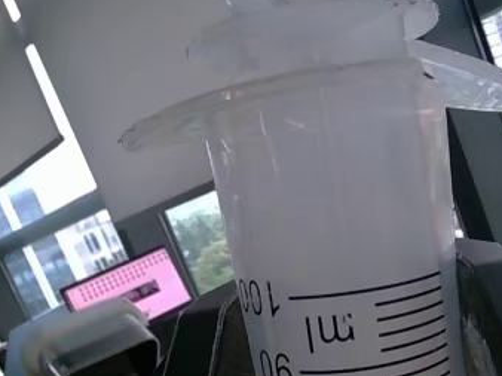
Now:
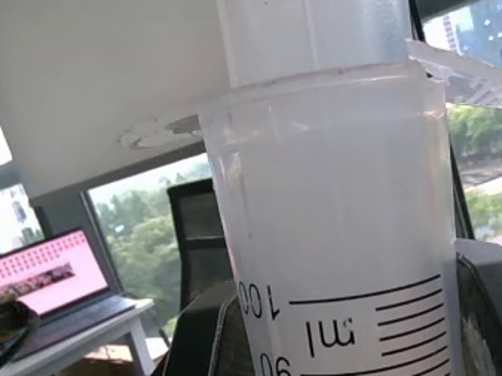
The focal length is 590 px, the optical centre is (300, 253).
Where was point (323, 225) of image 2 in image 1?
moved
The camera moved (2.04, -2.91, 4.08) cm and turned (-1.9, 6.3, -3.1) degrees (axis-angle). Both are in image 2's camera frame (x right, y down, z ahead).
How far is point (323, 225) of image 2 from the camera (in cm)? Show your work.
Same point in image 1: it moved, so can't triangulate
Estimated depth: about 7.7 cm
